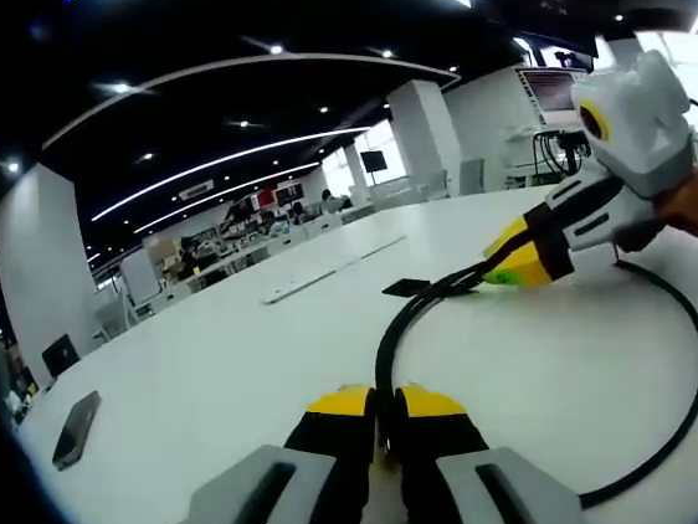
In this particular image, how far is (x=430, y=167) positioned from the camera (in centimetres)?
411.6

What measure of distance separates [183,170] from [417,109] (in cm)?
448.9

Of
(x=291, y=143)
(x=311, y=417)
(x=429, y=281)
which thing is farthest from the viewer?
(x=291, y=143)

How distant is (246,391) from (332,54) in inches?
137.26

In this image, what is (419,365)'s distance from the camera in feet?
0.486

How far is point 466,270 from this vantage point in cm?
21.6

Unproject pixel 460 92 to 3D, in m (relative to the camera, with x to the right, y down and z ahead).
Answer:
(2.224, -3.600, 4.327)

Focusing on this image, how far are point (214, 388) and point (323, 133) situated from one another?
5.942 metres

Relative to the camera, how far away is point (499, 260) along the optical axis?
0.177m

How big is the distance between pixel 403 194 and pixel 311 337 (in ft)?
8.273

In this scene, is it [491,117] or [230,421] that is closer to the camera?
[230,421]

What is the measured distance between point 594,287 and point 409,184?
2678 millimetres

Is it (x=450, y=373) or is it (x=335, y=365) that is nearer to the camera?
(x=450, y=373)

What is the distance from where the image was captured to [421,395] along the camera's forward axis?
0.091 m

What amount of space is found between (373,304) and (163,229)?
695.8cm

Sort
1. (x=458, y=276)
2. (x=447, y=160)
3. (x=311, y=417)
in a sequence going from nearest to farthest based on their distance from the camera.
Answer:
(x=311, y=417), (x=458, y=276), (x=447, y=160)

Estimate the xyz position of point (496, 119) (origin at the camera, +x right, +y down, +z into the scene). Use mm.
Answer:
(2745, -2772, 3932)

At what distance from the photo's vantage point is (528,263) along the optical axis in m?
0.140

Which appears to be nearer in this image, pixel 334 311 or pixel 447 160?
pixel 334 311

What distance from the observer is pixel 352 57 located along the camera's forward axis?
2.651m

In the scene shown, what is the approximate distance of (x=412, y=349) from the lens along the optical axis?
0.166 meters

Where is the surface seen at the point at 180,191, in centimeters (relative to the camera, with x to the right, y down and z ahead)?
(-402.5, -161.4, 512.2)

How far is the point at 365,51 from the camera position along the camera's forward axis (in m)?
2.773
